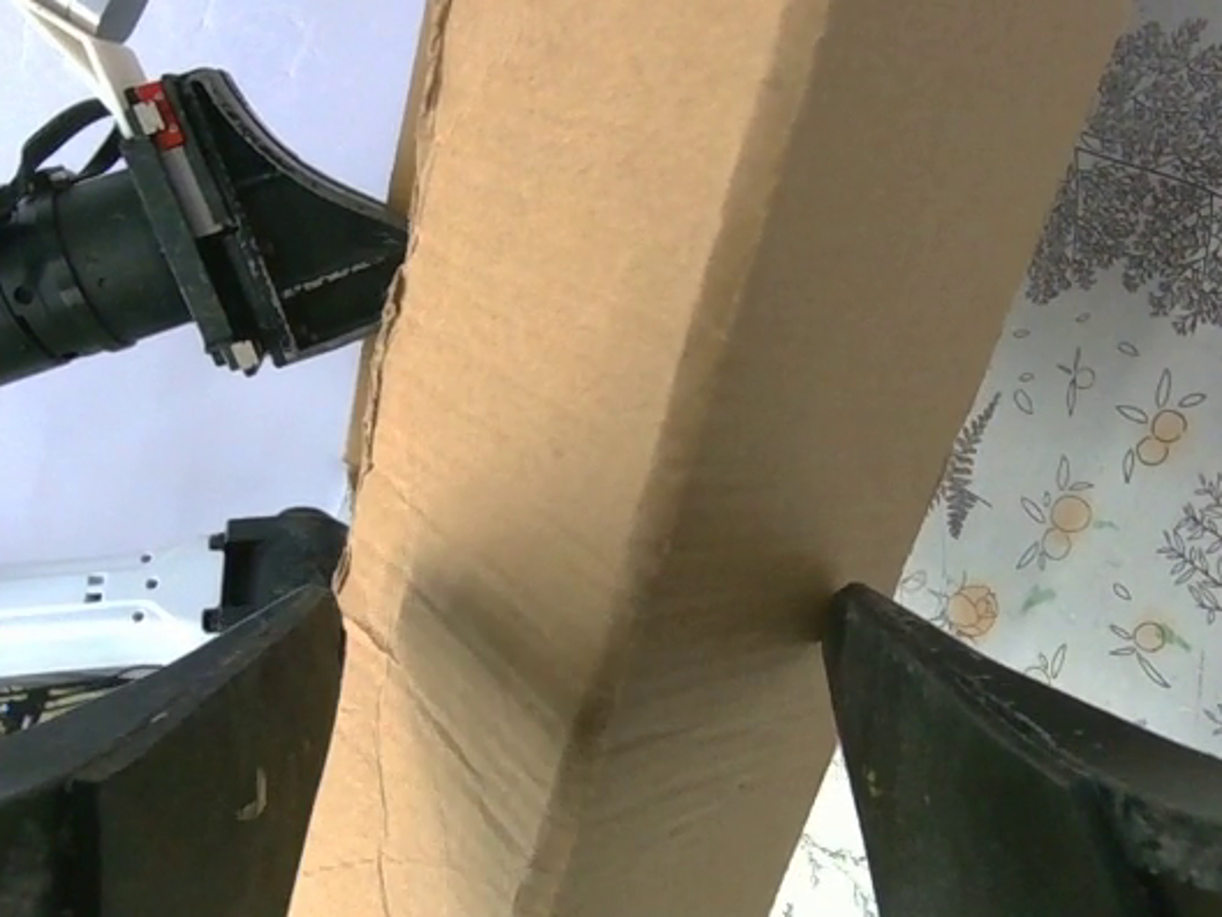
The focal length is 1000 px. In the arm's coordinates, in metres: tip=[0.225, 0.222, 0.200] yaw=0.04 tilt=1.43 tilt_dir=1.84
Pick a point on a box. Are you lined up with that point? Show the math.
Box: at (753, 98)
Where the gripper would land if it went straight down: (582, 597)
Offset right in the picture ≈ 0.063 m
Offset up in the picture ≈ 0.037 m
Picture right, in the arm's axes = (cos(yaw), sin(yaw)) = (cos(0.04), sin(0.04)) = (0.999, 0.040)
Picture up, in the arm's axes = (-sin(yaw), cos(yaw)) = (-0.040, 0.999)
Move = offset right * picture right + offset up * picture up = 0.063 * (0.999, 0.040) + 0.037 * (-0.040, 0.999) = (0.061, 0.039) m
Goal = tip + move = (0.225, 0.222) + (0.061, 0.039) = (0.286, 0.261) m
Length of the move = sqrt(0.061^2 + 0.039^2) = 0.072 m
Lined up (within 0.02 m)? 0.072 >= 0.02, so no
